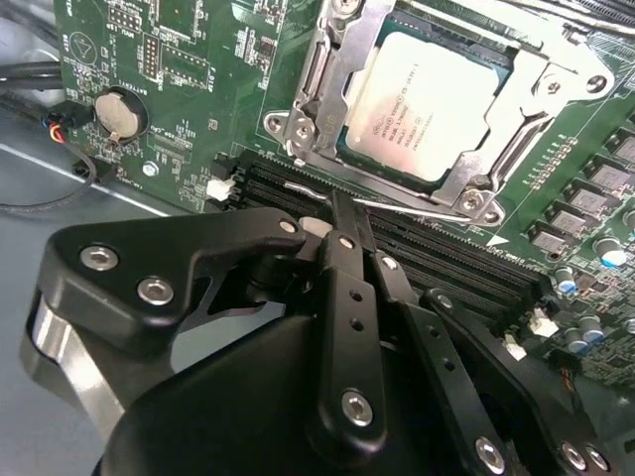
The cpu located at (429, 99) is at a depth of 5.1 inches.
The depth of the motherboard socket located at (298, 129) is 6.0 inches.
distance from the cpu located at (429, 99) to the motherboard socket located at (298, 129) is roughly 2.0 inches
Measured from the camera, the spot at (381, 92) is 5.3 inches away.
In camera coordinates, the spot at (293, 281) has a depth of 4.5 inches.
